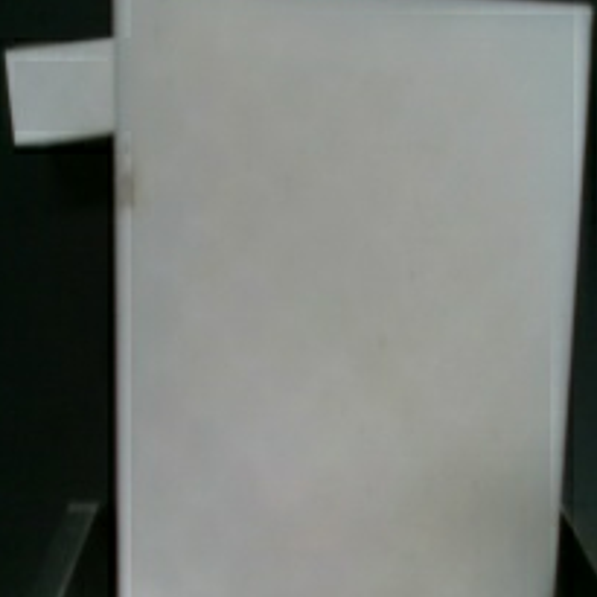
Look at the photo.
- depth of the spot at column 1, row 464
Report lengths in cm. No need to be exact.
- 23 centimetres
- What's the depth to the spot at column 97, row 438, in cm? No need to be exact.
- 23 centimetres
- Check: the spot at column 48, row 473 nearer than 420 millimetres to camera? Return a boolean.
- true
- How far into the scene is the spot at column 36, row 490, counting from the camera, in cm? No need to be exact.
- 23 centimetres
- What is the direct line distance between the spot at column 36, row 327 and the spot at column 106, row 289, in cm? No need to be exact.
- 3 centimetres
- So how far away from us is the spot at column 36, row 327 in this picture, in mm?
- 221 millimetres
